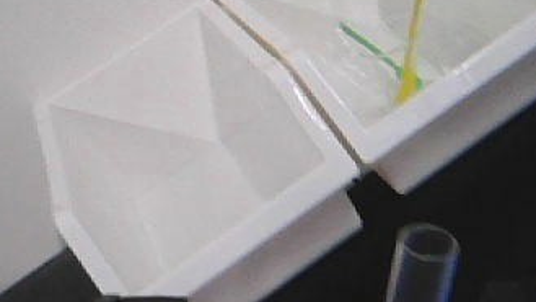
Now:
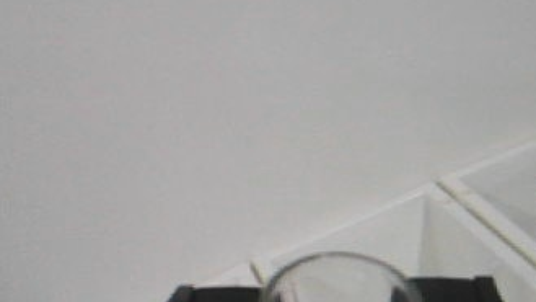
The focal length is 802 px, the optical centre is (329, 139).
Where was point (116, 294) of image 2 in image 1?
[88, 42]
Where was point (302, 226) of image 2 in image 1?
out of view
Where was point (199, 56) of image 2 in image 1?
out of view
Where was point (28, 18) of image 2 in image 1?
out of view
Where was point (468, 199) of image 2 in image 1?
out of view
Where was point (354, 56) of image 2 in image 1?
out of view
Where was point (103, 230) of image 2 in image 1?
out of view
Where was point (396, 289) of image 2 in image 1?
on the gripper
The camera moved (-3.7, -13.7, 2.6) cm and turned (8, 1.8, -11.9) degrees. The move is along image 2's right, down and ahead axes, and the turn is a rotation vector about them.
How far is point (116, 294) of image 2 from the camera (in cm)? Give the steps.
Same point in image 1: (88, 42)
Lens distortion: small
Without the rotation = (88, 42) rotated by (-8, -1.8, 11.9) degrees = (77, 103)
Disparity in y = 103 - 294 = -191 px
Pixels from centre = 103 - 139 = -36 px
Depth = (focal length * move down - pixels from centre * move ahead) / disparity = (802 * (-13.7) - (-36) * 2.6) / (-191) = (-10987.4 - (-93.6)) / (-191) = -10893.8 / (-191) = 57.0 cm
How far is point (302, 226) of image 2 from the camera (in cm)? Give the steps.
Same point in image 1: out of view, so can't triangulate
Depth ≈ 61.3 cm
